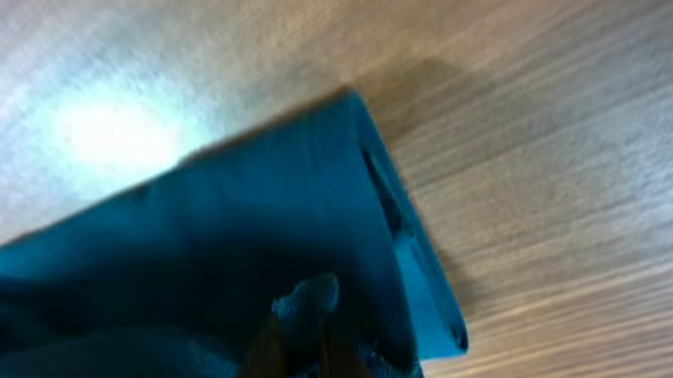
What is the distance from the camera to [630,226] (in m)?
0.187

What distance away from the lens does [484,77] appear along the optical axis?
0.167 metres

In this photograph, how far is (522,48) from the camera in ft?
0.524

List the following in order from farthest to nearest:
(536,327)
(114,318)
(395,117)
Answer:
(114,318), (536,327), (395,117)

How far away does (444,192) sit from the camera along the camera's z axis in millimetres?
193

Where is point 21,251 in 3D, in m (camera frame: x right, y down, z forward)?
(-0.213, 0.042, 0.255)

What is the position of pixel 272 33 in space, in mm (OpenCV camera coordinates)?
(-28, -67, 171)

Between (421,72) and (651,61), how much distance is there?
8.3cm

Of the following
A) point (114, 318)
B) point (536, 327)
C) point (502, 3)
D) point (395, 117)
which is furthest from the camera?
point (114, 318)

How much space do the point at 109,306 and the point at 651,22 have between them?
0.308 meters

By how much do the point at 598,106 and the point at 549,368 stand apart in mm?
151

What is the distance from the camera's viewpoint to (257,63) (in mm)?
178

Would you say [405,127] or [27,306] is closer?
[405,127]

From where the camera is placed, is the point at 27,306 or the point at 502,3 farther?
the point at 27,306

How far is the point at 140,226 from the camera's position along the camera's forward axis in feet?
0.728

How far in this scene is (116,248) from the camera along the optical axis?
23.2 cm

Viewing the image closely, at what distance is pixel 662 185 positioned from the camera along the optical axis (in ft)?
0.579

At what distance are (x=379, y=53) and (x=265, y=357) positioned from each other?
13.5 centimetres

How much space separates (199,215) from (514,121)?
0.157 m

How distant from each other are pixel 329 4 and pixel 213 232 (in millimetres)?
127

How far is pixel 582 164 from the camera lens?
17.7cm

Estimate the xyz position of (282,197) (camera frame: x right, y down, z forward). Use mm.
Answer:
(-26, 4, 193)

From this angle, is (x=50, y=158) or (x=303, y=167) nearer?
(x=303, y=167)
